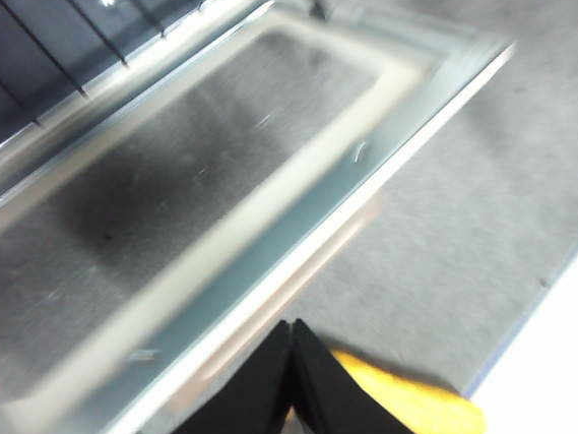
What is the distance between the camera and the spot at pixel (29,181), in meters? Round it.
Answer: Somewhere near 0.29 m.
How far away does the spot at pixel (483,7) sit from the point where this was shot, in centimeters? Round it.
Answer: Depth: 41 cm.
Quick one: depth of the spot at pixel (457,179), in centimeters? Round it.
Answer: Its depth is about 37 cm.
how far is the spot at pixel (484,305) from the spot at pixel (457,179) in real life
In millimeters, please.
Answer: Somewhere around 102 mm.
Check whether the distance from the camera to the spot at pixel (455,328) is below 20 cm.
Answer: no
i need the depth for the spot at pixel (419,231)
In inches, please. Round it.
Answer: I'd estimate 14 in.
